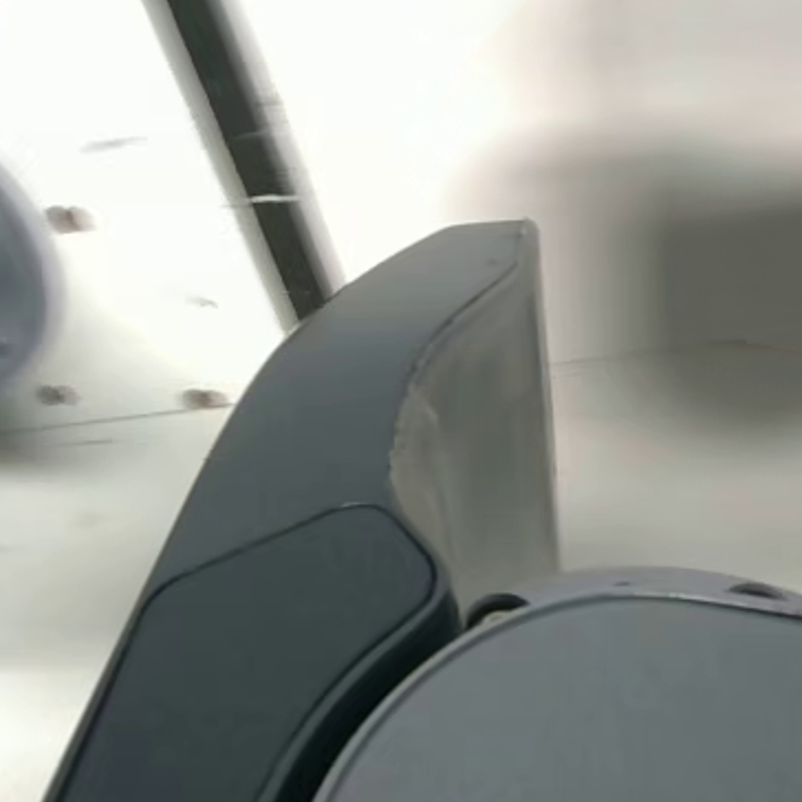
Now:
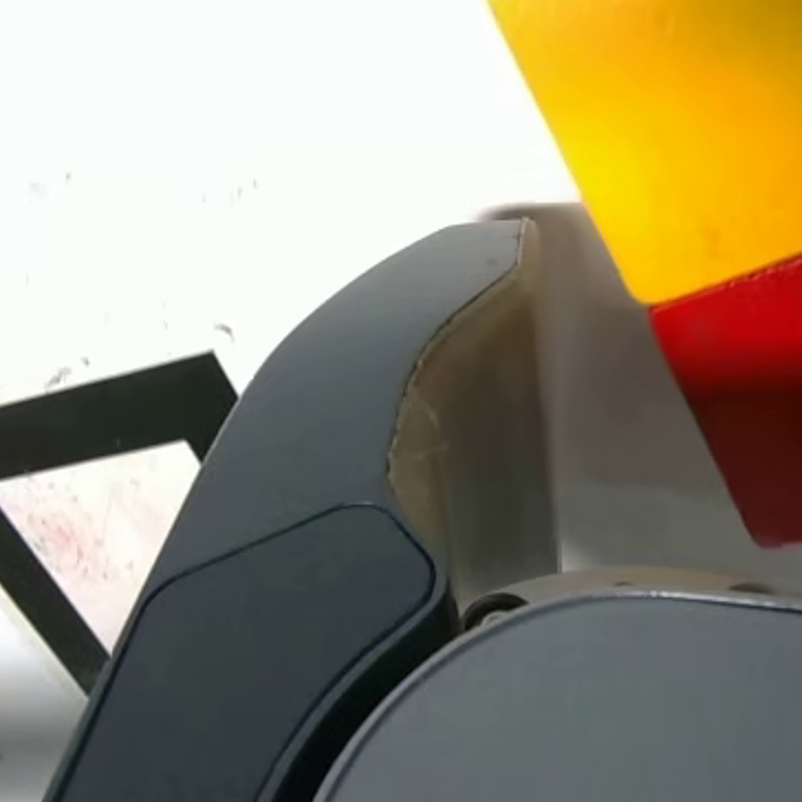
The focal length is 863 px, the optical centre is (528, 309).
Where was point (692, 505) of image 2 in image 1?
out of view
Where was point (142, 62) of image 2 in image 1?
out of view
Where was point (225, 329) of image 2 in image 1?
out of view
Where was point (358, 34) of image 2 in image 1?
out of view
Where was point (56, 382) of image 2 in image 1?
out of view
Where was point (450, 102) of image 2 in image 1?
out of view
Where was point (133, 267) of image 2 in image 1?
out of view
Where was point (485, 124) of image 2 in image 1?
out of view
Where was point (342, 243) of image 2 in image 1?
out of view
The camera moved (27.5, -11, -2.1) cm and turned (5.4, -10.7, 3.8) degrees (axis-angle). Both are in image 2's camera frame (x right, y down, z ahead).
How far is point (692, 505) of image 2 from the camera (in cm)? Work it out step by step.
Same point in image 1: out of view, so can't triangulate
Depth ≈ 16.6 cm
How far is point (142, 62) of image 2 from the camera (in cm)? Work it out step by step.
Same point in image 1: out of view, so can't triangulate
Depth ≈ 14.5 cm
